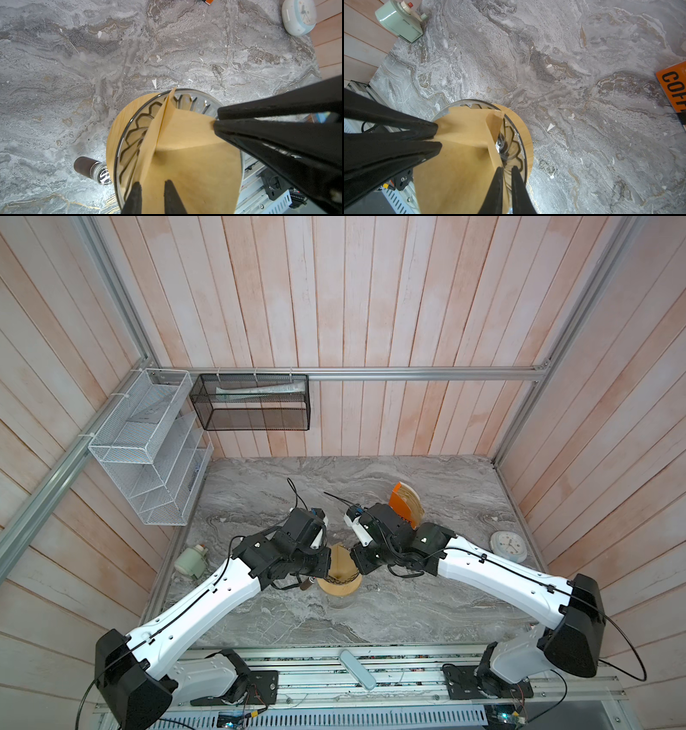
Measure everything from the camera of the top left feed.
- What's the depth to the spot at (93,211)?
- About 23.6 centimetres.
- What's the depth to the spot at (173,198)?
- About 7.7 centimetres.
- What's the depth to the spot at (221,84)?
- About 36.4 centimetres.
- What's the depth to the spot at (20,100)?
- About 19.9 centimetres.
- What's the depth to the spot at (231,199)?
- About 13.3 centimetres.
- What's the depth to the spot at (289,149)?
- About 8.7 centimetres.
